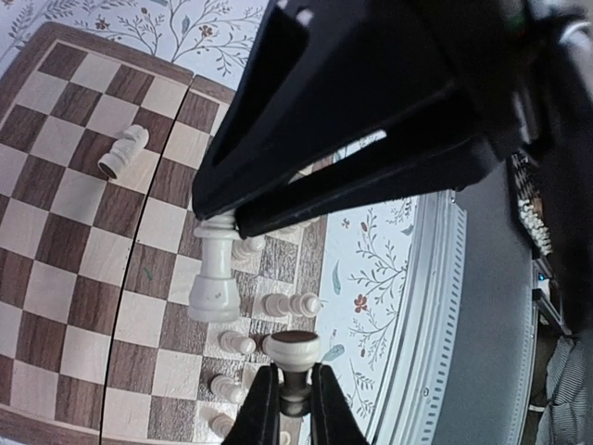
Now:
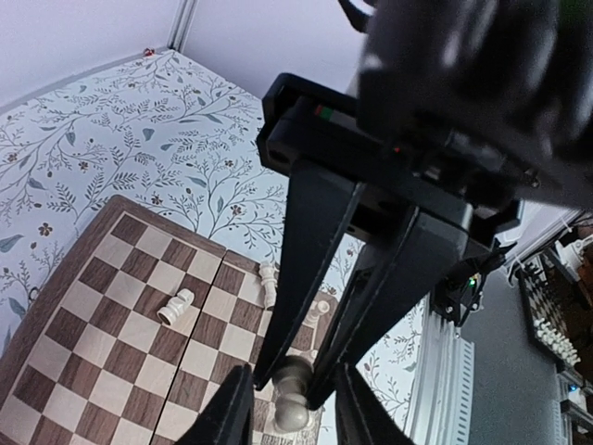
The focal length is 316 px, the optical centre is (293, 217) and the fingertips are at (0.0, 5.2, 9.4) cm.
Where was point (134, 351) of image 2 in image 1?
[74, 226]
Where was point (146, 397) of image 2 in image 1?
[96, 289]
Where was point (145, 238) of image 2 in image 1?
[84, 68]
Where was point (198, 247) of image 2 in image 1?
[156, 73]
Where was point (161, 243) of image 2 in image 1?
[106, 72]
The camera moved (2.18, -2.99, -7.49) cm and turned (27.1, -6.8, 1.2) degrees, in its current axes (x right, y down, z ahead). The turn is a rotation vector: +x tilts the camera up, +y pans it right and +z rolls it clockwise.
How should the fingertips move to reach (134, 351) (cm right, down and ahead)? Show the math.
Match in image 1: (74, 226)
Lens distortion: too large to triangulate
Estimated depth: about 22.8 cm
Right of the camera: about -13.4 cm
Down from the camera: about 11.3 cm
Offset = (right, down, depth) - fingertips = (-13.4, 11.3, 22.8) - (0.0, 5.2, 9.4) = (-13.4, 6.1, 13.4) cm
Would closing now pinch that exact spot? no
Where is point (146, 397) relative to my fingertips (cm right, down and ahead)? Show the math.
Match in image 1: (96, 289)
Lens distortion: too large to triangulate
Estimated depth: about 20.9 cm
Right of the camera: about -11.9 cm
Down from the camera: about 14.5 cm
Offset = (right, down, depth) - fingertips = (-11.9, 14.5, 20.9) - (0.0, 5.2, 9.4) = (-11.9, 9.3, 11.5) cm
Would closing now pinch that exact spot? no
